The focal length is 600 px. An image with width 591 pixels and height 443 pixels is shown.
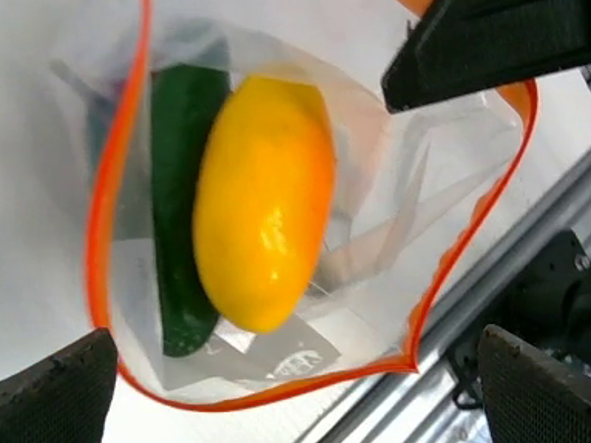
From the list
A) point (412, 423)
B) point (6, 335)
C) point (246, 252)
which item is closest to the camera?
point (246, 252)

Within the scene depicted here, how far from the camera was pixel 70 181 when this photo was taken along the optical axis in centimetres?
39.2

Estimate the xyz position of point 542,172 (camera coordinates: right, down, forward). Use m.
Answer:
(0.244, -0.050, 0.597)

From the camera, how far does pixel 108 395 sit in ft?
0.467

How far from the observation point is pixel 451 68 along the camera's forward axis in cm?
18.5

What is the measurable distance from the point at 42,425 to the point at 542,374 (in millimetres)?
92

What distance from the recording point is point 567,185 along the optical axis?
2.008ft

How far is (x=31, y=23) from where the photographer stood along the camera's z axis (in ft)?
1.291

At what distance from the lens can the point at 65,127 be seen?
39.5 centimetres

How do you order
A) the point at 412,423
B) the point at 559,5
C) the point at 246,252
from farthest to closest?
the point at 412,423 → the point at 246,252 → the point at 559,5

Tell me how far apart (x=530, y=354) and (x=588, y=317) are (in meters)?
0.365

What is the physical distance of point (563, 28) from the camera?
0.582ft

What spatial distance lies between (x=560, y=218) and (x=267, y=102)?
1.459 feet

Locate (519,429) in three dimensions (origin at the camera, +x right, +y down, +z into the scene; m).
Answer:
(0.046, 0.042, 0.120)

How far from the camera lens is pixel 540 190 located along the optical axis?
0.593 meters

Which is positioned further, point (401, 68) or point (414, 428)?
point (414, 428)

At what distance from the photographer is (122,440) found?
384 millimetres

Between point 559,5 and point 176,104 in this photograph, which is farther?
point 176,104

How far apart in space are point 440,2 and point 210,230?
0.112m

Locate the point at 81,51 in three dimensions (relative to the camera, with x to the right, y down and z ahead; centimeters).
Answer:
(-14.1, -11.2, 40.5)

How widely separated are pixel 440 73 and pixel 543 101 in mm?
478

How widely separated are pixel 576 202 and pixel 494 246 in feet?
0.387

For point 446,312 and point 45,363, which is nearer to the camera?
point 45,363
